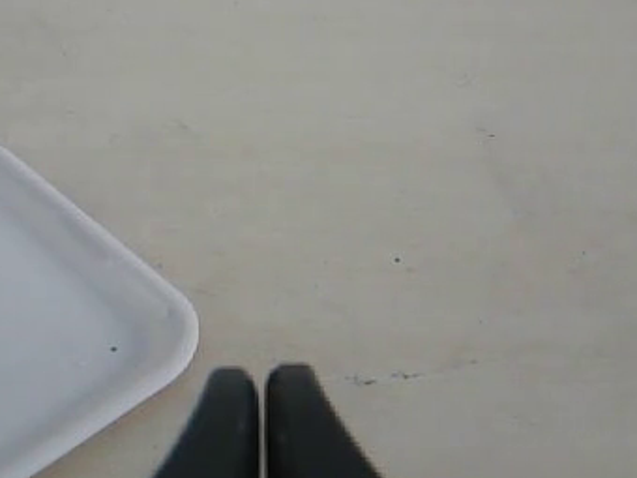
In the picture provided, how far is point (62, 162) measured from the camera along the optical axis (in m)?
0.459

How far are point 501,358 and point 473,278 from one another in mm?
48

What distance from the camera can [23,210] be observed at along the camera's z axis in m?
0.416

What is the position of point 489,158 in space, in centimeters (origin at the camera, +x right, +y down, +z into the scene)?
(8.9, -4.2, 48.7)

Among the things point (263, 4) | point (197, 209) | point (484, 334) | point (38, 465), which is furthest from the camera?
point (263, 4)

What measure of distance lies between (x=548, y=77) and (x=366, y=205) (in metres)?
0.180

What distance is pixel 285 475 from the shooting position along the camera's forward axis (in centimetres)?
9.1

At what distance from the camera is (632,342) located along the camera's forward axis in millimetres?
385

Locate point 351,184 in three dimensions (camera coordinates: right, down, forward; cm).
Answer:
(1.6, -2.7, 46.1)

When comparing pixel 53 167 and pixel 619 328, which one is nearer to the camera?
pixel 619 328

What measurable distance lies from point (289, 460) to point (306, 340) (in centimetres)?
28.1

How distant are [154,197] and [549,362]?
195 mm

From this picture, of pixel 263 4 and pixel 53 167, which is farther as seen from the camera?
pixel 263 4

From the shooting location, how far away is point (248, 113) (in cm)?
50.9

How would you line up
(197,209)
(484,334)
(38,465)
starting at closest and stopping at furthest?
(38,465), (484,334), (197,209)

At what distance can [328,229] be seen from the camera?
43.1 cm

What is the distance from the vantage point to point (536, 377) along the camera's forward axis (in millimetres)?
365

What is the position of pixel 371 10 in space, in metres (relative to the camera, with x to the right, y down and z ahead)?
(0.037, -0.157, 0.628)

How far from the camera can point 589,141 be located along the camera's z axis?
505mm

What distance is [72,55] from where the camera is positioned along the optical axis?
553mm

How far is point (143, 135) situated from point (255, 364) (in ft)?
0.578

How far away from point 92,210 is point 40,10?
0.235 meters

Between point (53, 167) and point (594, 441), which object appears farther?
point (53, 167)
